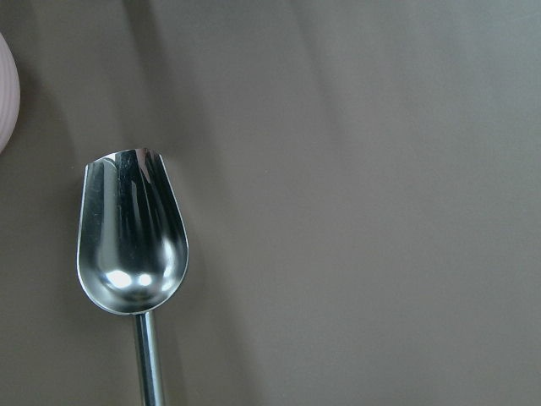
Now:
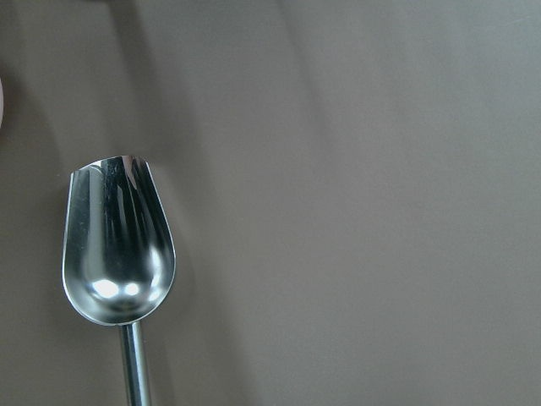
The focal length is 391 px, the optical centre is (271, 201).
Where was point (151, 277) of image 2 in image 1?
[164, 267]
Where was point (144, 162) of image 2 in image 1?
[158, 155]
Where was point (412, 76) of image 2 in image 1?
[422, 71]
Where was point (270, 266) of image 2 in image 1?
[281, 258]
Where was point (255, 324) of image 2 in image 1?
[265, 315]
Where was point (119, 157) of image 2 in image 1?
[133, 150]
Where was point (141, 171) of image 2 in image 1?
[155, 164]
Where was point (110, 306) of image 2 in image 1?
[123, 296]
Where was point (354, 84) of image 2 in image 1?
[364, 79]
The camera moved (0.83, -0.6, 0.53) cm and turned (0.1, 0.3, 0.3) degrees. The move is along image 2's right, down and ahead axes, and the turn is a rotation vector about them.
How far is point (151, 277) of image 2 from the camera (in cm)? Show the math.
Same point in image 1: (164, 267)
Lens distortion: small
Corrected for the turn = (164, 267) rotated by (-0.1, -0.3, -0.3) degrees = (162, 268)
Disparity in x = 162 - 151 = 11 px
Pixels from centre = 162 - 271 = -109 px
Depth = (focal length × move right - pixels from centre × move ahead) / disparity = (391 × 0.83 - (-109) × 0.53) / 11 = (324.53 - (-57.77)) / 11 = 382.3 / 11 = 34.8 cm
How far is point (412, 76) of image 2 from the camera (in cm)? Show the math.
Same point in image 1: (422, 71)
Lens distortion: small
Corrected for the turn = (422, 71) rotated by (-0.1, -0.3, -0.3) degrees = (419, 71)
Disparity in x = 419 - 412 = 7 px, too small to triangulate
Depth by eye ≈ 36.1 cm
